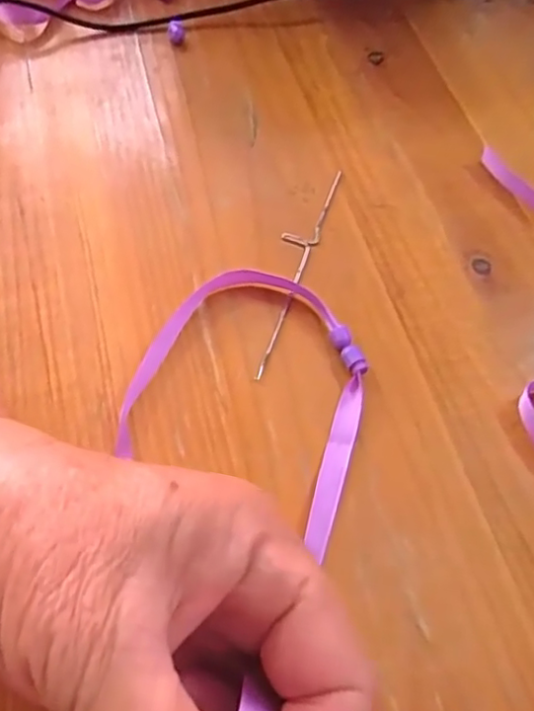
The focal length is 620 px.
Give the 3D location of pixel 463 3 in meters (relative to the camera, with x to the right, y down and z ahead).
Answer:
(0.121, -0.220, 0.410)

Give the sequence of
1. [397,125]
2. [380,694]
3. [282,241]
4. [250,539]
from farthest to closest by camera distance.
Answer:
[397,125] → [282,241] → [380,694] → [250,539]

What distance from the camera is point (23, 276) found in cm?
27.3

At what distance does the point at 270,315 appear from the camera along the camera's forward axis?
0.891 feet

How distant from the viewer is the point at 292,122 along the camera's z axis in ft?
1.118

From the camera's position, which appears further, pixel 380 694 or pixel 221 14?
pixel 221 14

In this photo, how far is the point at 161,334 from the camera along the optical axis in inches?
10.15

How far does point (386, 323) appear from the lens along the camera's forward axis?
0.900ft

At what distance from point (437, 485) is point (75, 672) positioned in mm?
163

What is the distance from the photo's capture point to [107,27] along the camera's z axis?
14.49 inches

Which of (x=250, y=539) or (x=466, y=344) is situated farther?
(x=466, y=344)

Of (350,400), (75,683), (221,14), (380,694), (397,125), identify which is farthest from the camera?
(221,14)

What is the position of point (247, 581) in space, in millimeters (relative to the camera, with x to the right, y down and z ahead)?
(-5, 50, 135)

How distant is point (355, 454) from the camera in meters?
0.240

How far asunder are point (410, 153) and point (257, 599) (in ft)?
0.876

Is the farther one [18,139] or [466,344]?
[18,139]

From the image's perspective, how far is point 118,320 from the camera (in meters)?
0.264

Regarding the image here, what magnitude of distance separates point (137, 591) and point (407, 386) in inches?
6.57

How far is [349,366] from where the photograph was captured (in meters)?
0.259

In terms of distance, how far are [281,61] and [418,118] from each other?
3.43 inches

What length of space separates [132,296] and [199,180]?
0.262 feet

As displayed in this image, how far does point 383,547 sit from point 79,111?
0.270m

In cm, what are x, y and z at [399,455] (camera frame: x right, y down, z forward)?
(5.0, 3.9, 24.3)
